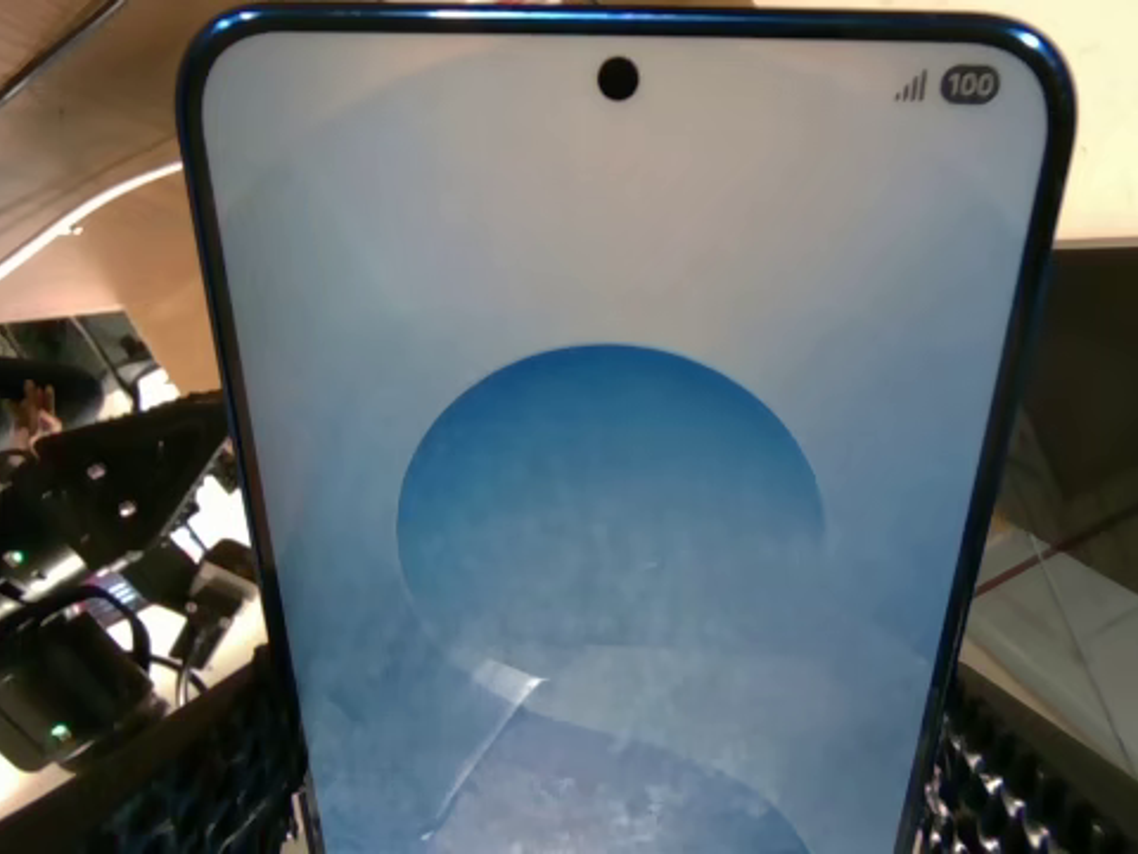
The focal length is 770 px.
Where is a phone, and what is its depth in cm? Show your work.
Pixel: (624, 247)
Edge pixels: (236, 427), (1007, 431)
Apparent size = sqrt((1007 - 236)^2 + (431 - 427)^2) = 771 px
Real size ≈ 8.2 cm
Distance = focal length * real size / apparent size = 770 * 8.2 / 771 = 8.2 cm
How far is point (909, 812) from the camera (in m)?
0.10
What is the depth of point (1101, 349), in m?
0.73
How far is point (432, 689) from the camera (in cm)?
9.2
